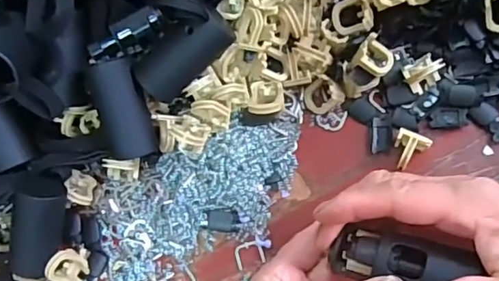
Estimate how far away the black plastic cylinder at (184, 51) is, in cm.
29.5
